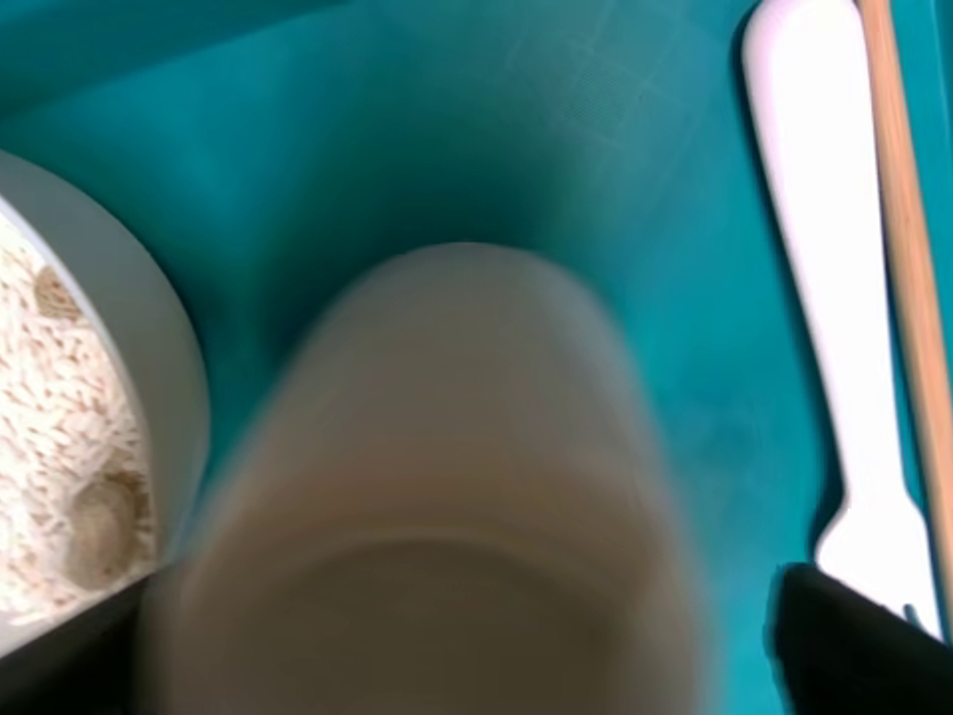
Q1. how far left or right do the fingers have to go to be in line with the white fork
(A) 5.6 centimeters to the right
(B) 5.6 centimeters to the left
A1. A

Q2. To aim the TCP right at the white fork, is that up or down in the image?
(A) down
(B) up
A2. B

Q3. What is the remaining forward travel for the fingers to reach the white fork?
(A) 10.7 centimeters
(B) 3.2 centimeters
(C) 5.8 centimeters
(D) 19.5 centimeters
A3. C

